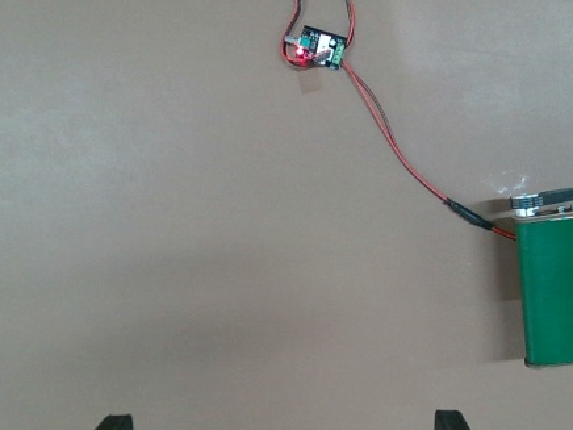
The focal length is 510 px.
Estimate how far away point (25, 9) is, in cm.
56.7
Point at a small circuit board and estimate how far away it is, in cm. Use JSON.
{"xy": [320, 47], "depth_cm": 54.3}
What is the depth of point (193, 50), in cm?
56.2
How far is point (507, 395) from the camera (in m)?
0.60
